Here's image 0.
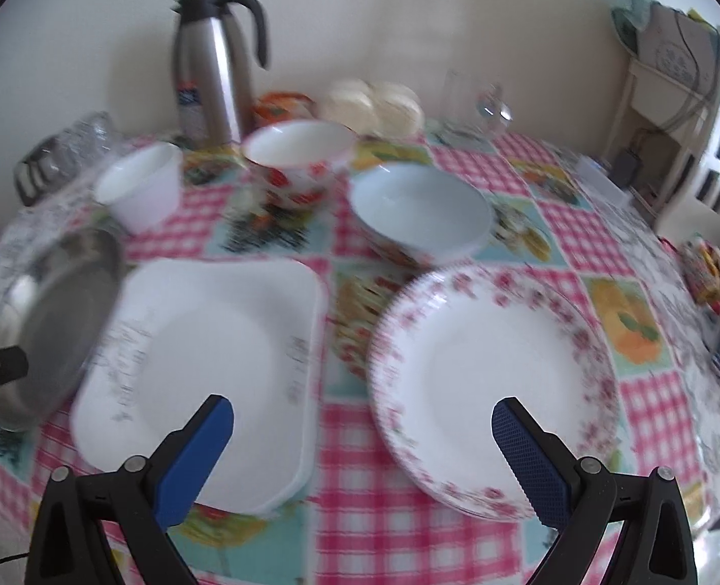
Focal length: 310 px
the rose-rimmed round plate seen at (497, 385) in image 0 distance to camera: 19.0 cm
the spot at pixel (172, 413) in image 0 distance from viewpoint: 16.5 cm
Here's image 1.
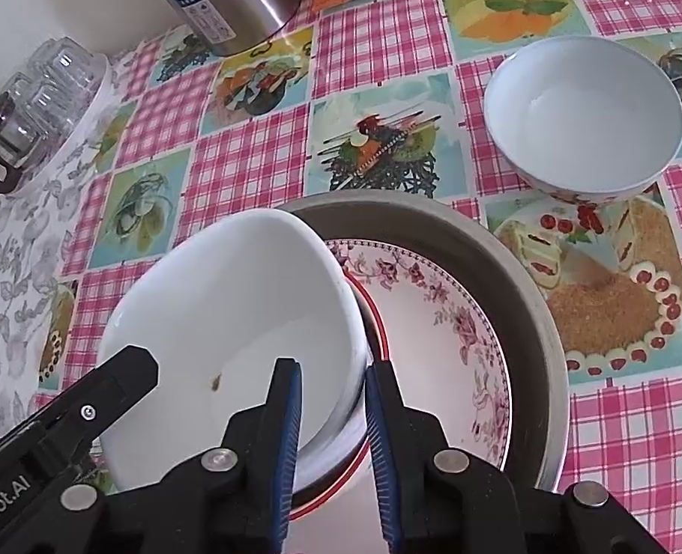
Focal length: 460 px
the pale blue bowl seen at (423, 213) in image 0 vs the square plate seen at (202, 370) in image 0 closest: The square plate
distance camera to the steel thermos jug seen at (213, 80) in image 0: 33.5 cm
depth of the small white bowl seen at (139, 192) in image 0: 24.2 cm
